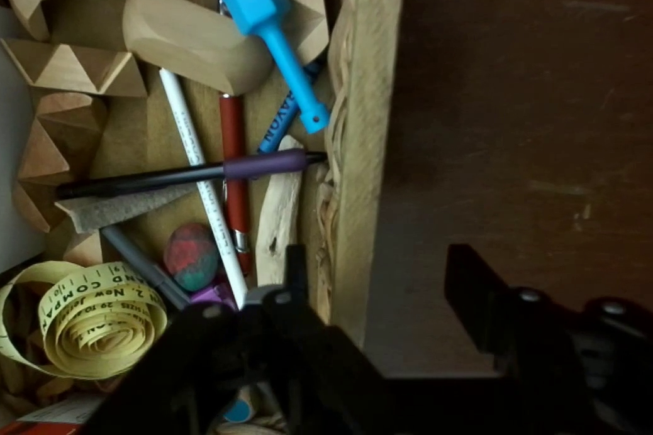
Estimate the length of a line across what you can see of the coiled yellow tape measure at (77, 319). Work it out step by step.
Real span ≈ 5.5 cm
Opposite edges: (77, 377), (78, 265)
Apparent span = √((78 − 77)² + (377 − 265)²) = 112 px
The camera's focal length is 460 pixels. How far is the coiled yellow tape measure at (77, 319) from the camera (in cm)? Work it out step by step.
Distance from the camera = focal length × real span ÷ apparent span = 460 × 5.5 ÷ 112 = 22.6 cm
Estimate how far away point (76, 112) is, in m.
0.216
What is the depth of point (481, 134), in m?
0.221
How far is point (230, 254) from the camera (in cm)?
23.6
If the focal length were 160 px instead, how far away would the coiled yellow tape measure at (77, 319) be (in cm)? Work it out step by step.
Distance from the camera = focal length × real span ÷ apparent span = 160 × 5.5 ÷ 112 = 7.9 cm
